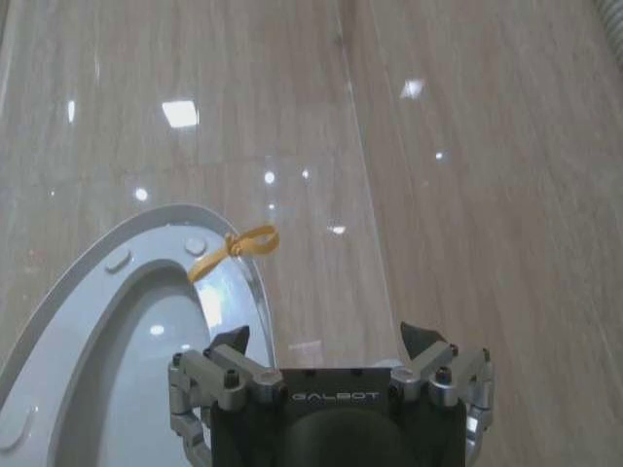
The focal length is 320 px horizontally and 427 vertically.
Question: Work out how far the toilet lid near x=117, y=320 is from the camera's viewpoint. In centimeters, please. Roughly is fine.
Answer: The toilet lid near x=117, y=320 sits about 52 centimeters away.

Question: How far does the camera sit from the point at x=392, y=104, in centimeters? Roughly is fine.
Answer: Estimated at 61 centimeters.

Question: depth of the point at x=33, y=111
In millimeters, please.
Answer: The point at x=33, y=111 sits about 825 millimeters away.

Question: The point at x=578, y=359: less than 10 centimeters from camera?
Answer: Nope

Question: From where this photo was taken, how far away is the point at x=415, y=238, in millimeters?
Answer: The camera is 560 millimeters from the point at x=415, y=238.

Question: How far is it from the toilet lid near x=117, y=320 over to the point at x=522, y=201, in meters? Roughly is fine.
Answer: Around 0.58 meters.

